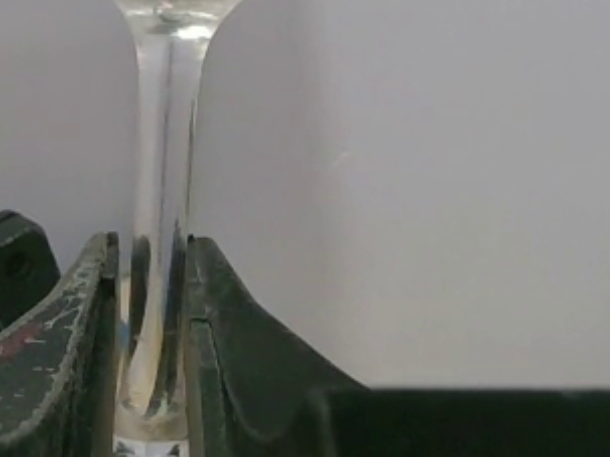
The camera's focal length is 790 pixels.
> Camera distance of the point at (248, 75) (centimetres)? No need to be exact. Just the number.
74
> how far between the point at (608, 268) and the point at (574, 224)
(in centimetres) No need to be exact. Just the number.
3
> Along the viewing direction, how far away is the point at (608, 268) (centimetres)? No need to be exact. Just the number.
48
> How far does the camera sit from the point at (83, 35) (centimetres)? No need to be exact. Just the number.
76
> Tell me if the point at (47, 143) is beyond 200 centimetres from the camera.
nope
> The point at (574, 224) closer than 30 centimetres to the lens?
nope
